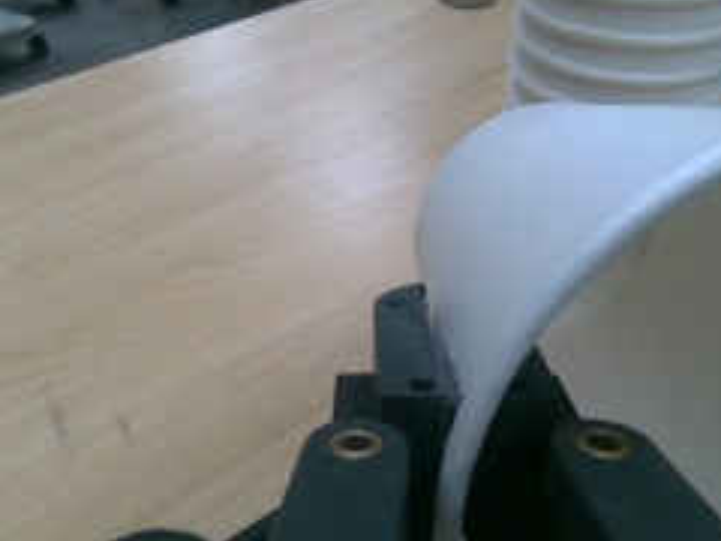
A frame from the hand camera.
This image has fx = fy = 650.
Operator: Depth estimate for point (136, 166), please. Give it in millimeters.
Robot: ~374 mm
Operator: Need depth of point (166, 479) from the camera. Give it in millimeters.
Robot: ~230 mm
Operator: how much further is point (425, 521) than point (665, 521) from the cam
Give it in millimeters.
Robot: ~21 mm
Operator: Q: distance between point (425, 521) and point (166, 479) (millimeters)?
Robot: ~174 mm
